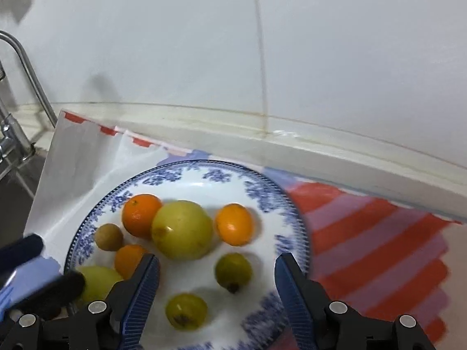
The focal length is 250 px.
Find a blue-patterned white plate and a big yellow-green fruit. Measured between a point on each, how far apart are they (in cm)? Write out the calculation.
Blue-patterned white plate: pixel (246, 321), depth: about 15.7 cm
Big yellow-green fruit: pixel (182, 229), depth: about 17.9 cm
Gap in the image plane: about 7.7 cm
Depth gap = 17.9 - 15.7 = 2.2 cm
Distance = sqrt(gap in the image plane^2 + depth gap^2) = sqrt(7.7^2 + 2.2^2) = 8.0 cm
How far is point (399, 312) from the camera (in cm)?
14.1
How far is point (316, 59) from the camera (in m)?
0.17
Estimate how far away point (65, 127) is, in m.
0.25
